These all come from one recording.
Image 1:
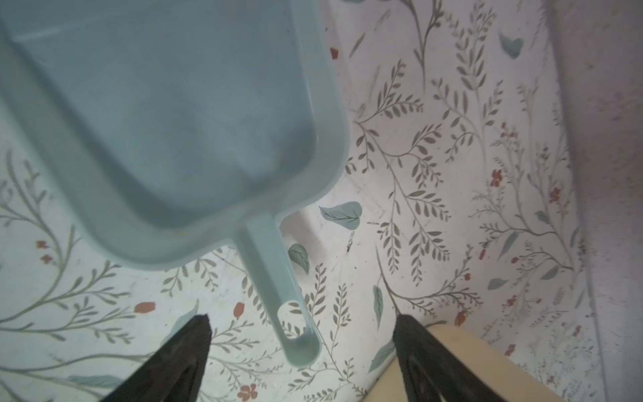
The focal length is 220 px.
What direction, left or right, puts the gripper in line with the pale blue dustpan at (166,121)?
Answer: Left.
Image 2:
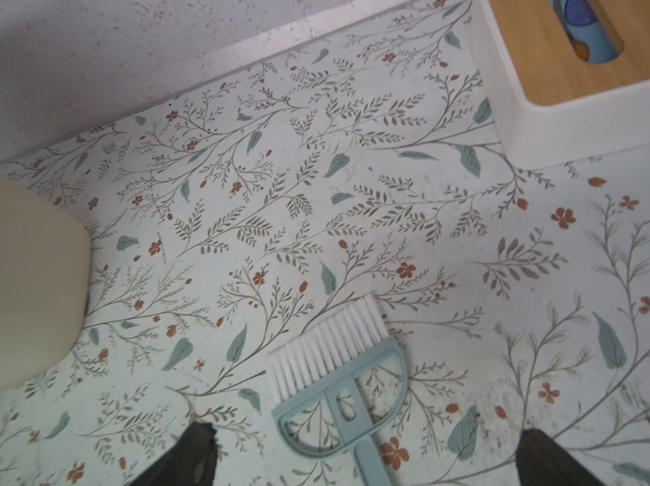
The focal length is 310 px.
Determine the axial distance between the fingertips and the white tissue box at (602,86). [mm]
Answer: 174 millimeters.
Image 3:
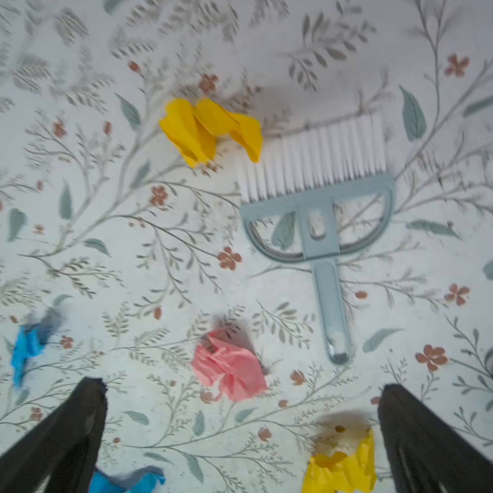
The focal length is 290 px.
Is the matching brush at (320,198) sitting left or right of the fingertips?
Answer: Right.
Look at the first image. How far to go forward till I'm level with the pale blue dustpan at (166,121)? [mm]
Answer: 51 millimeters.
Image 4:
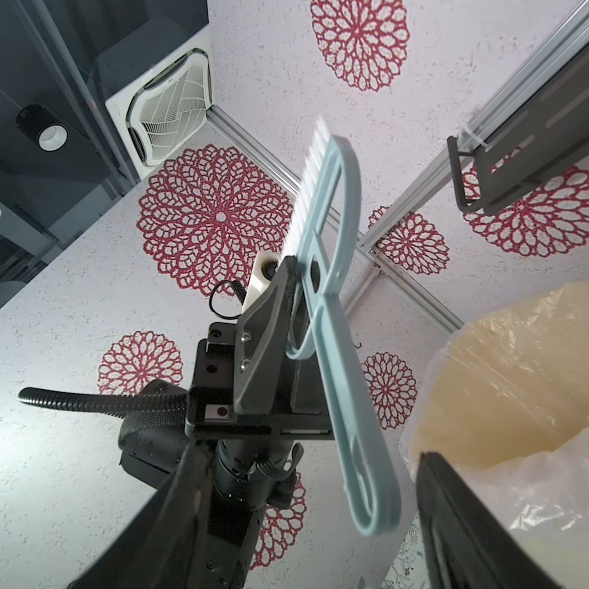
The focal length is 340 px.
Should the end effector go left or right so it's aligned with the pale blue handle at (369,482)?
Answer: Right.
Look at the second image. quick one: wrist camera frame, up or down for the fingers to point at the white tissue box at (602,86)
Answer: Up.
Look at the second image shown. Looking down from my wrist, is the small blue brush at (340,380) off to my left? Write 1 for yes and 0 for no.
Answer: 1
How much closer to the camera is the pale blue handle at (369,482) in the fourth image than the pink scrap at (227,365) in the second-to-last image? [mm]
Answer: 136 millimeters.
